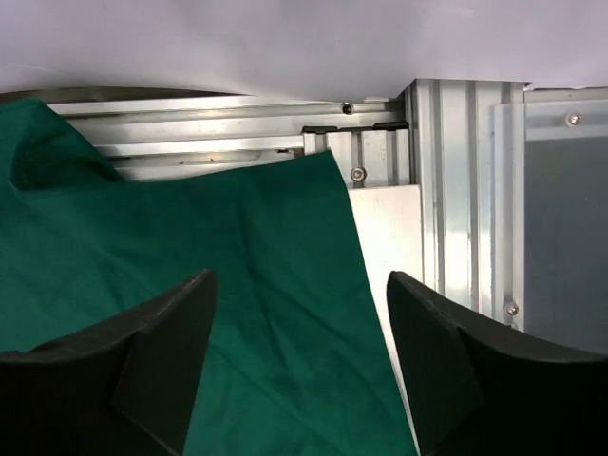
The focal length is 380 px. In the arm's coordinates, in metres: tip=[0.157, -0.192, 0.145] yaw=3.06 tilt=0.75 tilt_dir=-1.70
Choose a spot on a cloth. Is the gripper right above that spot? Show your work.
Cloth: at (298, 379)
Where the gripper would land: (288, 228)
Error right in the picture: about 0.008 m
Error up in the picture: about -0.124 m
Picture right, in the arm's axes = (cos(yaw), sin(yaw)) = (cos(3.06), sin(3.06)) = (-0.997, 0.082)
Picture up, in the arm's axes = (-sin(yaw), cos(yaw)) = (-0.082, -0.997)
Move = error right * picture right + error up * picture up = 0.008 * (-0.997, 0.082) + (-0.124) * (-0.082, -0.997) = (0.002, 0.124) m
New position = tip + move = (0.157, -0.192) + (0.002, 0.124) = (0.159, -0.068) m
Distance to move = sqrt(0.002^2 + 0.124^2) = 0.124 m
Lined up (within 0.02 m)? 0.124 >= 0.02, so no
